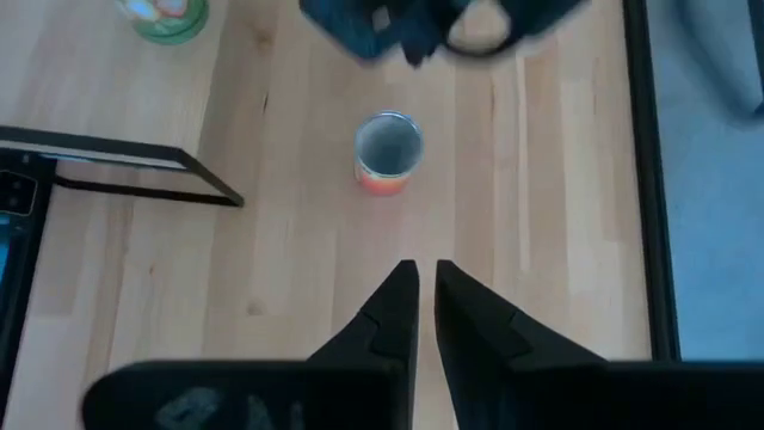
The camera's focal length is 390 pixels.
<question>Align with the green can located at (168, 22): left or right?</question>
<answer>Relative to my fingers, the green can located at (168, 22) is on my left.</answer>
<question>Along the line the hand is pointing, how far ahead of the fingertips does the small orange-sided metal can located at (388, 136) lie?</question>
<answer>The small orange-sided metal can located at (388, 136) lies ahead of the gripper tips, along the gripper axis, by 30.0 centimetres.</answer>
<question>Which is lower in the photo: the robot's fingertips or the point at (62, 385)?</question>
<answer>In the photo, the point at (62, 385) appears lower than the robot's fingertips.</answer>
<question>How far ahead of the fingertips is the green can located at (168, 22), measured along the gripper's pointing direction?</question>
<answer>In the gripper's forward direction, the gap from the tips to the green can located at (168, 22) measures 24.6 centimetres.</answer>
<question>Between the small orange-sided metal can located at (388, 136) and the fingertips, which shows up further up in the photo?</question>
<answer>The small orange-sided metal can located at (388, 136) is further up in the photo.</answer>
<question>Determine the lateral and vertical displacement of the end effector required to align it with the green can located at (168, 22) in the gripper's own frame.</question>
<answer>Aligning the claw with the green can located at (168, 22) in the gripper's own frame takes 18.1 centimetres to the left and 9.2 centimetres up.</answer>
